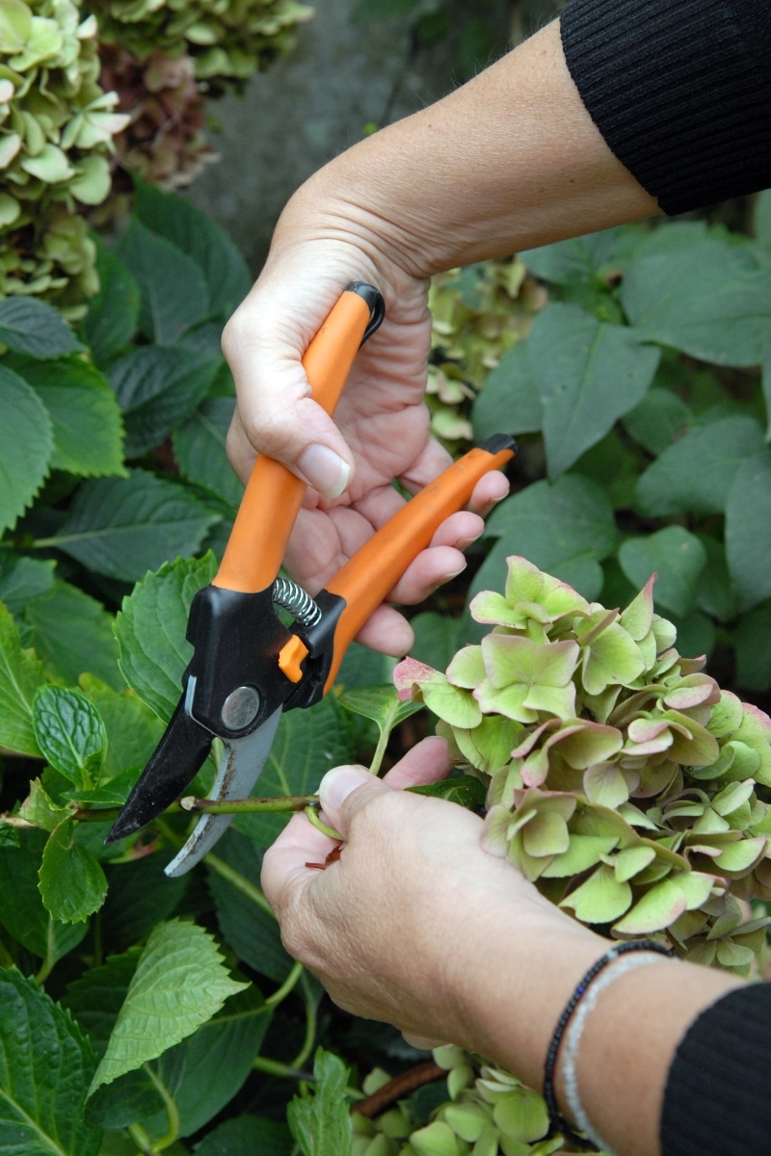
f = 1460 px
**The orange handle @ (273, 476): how long, in cm?**
11.0 cm

**To pick up the orange handle @ (273, 476), how wide is it across, in cm?**
1.7 cm

**Work out how long the beaded bracelet @ (561, 1030) is. I need it in cm.**
5.4 cm

**Looking at this photo, is the orange handle @ (273, 476) or the green leaf @ (131, 525) farther from where the picture was taken?**
the green leaf

**Of the two, the pruning shears and the beaded bracelet @ (561, 1030), which one is farther back?**
the pruning shears

**Planning a pinch grasp on the pruning shears: how wide is it, in cm?**
4.9 cm

